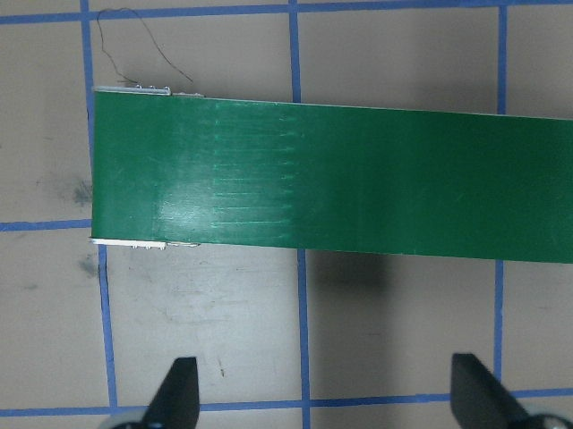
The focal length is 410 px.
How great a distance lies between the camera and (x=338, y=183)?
1.409 feet

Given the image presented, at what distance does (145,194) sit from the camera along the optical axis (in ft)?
1.41

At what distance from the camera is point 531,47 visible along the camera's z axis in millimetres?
490

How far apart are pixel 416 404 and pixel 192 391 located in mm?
470

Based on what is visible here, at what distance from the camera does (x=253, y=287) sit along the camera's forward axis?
1.678 feet

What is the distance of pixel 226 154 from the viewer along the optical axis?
0.43 m

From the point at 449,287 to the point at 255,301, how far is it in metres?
0.24

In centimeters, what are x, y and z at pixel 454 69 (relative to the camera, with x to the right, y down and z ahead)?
(19.5, -17.2, 49.1)

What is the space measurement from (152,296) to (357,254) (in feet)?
0.85

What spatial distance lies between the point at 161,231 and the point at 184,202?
39mm

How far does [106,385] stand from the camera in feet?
1.71

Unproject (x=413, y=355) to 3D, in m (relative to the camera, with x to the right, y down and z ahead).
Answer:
(0.154, 0.178, 0.520)

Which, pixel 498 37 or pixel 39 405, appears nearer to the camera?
pixel 498 37

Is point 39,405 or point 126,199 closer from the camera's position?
point 126,199

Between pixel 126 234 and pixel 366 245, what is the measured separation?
0.25 m

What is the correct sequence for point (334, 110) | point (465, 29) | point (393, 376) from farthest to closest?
point (393, 376) → point (465, 29) → point (334, 110)

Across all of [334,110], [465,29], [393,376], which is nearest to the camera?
[334,110]

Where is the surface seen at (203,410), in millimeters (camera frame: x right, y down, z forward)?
(-110, 250, 524)

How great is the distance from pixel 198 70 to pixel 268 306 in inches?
11.71

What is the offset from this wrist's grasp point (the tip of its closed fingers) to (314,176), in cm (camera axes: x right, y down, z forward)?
(1.3, -9.7, 26.8)

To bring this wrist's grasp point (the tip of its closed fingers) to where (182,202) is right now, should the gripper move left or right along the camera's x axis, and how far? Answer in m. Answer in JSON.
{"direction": "left", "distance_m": 0.124}

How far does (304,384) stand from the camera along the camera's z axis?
1.711ft

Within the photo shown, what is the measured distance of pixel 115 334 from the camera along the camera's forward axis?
1.690ft

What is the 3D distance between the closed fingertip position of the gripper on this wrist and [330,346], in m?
0.38

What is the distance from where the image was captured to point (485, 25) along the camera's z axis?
0.49 meters

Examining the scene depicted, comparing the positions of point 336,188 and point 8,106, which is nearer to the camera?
point 336,188

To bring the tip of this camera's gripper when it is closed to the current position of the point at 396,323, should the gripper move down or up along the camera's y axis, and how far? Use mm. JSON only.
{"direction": "down", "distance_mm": 79}
